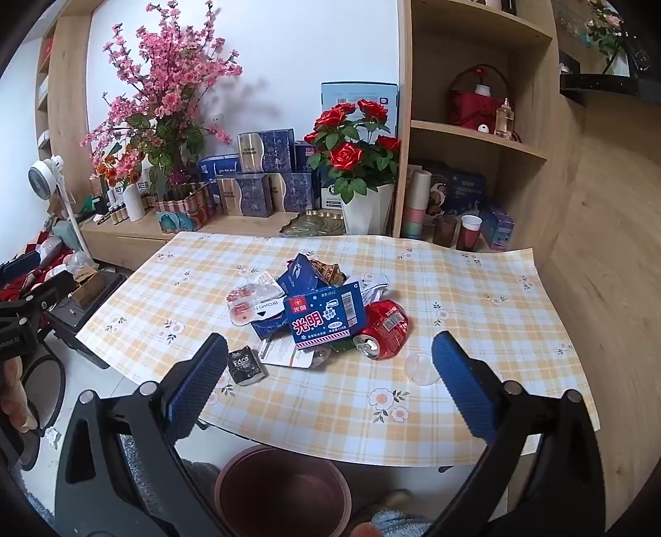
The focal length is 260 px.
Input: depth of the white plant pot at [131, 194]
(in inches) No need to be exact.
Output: 39 in
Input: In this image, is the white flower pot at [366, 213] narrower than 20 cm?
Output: Yes
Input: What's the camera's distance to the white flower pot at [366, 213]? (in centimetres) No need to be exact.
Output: 72 cm
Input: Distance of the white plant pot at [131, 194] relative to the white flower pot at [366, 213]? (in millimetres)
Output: 1187 mm
